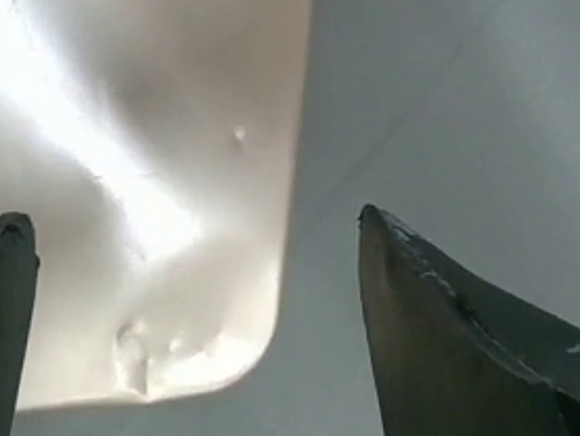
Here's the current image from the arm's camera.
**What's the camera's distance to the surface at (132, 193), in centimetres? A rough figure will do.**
20 centimetres

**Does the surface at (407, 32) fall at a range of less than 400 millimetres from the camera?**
yes

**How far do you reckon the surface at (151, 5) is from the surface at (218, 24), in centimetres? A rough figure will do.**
2 centimetres

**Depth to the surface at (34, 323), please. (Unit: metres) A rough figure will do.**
0.19 metres

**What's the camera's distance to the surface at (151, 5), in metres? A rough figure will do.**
0.20 metres

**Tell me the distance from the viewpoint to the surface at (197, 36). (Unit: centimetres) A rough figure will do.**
21 centimetres

